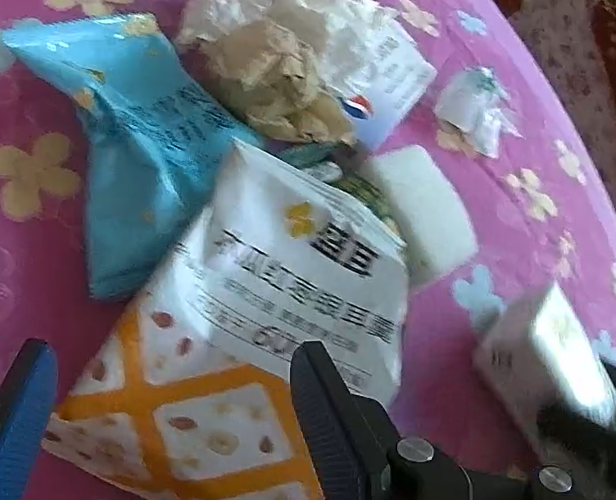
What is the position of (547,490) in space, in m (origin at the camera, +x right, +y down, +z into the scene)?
(0.045, 0.041, 0.075)

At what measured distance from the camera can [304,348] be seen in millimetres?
116

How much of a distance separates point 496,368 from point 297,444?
4.82 inches

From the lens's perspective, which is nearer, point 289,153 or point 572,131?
point 289,153

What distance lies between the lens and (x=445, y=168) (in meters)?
0.281

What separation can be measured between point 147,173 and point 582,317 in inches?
10.93

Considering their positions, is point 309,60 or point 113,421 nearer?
point 113,421

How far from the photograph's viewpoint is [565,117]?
1.373 ft

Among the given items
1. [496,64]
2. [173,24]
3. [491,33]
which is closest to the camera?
[173,24]

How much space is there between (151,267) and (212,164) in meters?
0.047

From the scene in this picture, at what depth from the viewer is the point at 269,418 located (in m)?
0.137

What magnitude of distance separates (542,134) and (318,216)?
0.938ft

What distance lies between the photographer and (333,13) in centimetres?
23.0

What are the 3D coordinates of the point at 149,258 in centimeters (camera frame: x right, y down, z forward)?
(-5.0, 0.3, 15.6)

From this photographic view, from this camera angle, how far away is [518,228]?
11.51 inches

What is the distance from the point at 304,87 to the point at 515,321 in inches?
5.42

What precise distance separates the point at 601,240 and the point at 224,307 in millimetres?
326

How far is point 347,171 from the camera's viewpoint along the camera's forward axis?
0.206m

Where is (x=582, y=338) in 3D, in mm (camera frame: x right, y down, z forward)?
(139, 43, 221)

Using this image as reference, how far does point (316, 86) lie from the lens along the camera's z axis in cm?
20.7

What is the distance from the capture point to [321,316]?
0.163 meters

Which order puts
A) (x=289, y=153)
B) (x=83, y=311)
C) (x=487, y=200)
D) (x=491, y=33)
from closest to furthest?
(x=83, y=311) < (x=289, y=153) < (x=487, y=200) < (x=491, y=33)

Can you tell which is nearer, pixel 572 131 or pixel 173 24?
pixel 173 24
